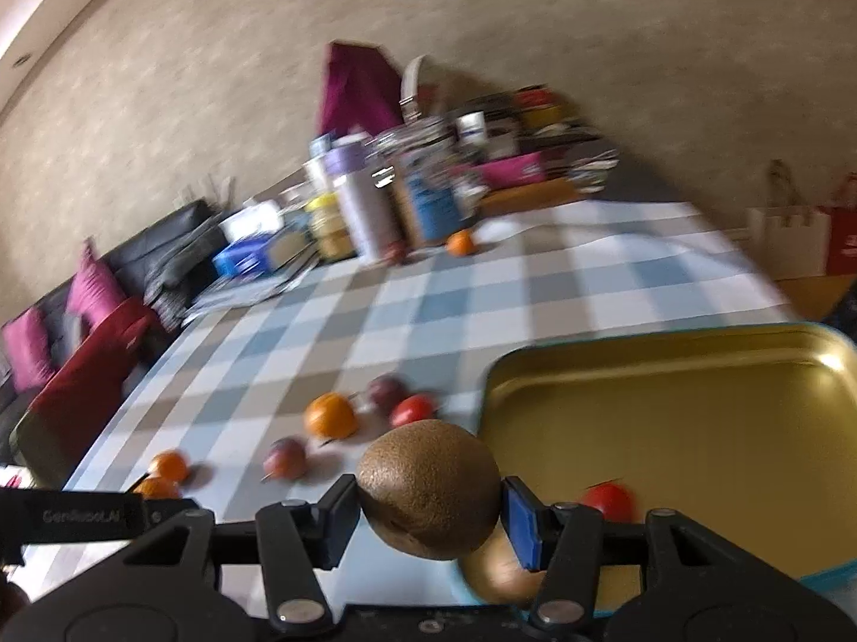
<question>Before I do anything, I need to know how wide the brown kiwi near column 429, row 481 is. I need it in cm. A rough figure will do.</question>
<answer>4 centimetres.</answer>
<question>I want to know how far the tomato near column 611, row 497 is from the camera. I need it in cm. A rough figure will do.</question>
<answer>23 centimetres.</answer>
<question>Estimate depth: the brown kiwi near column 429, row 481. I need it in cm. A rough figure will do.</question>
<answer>12 centimetres.</answer>
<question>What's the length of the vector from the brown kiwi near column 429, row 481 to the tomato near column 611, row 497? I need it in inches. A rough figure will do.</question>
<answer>6 inches.</answer>
